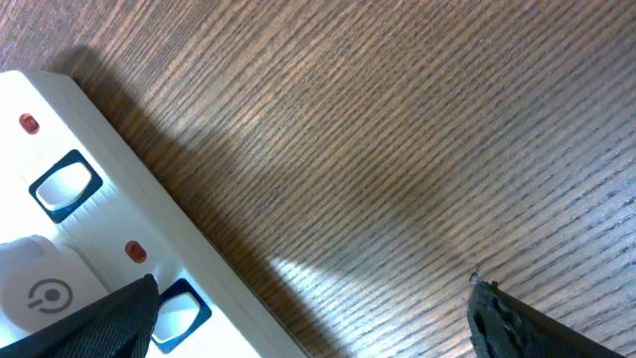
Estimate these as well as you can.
(1) Verify: the spot at 475,171 has smaller depth from the camera than the spot at 242,244.
Solution: yes
(2) Need depth of the spot at 157,249 from the camera. A rough figure will do. Say it as you would aloud.
Solution: one hundred one millimetres
(3) Give me the depth of the spot at 628,99. A rough figure will do. Say it as you would aloud.
Solution: eighty millimetres
(4) The spot at 475,217: less than 40 millimetres from camera?
Solution: no
(5) how far between the spot at 149,315 and the spot at 242,244
A rough figure will do. Say it as you would aloud.
Solution: thirty-six millimetres
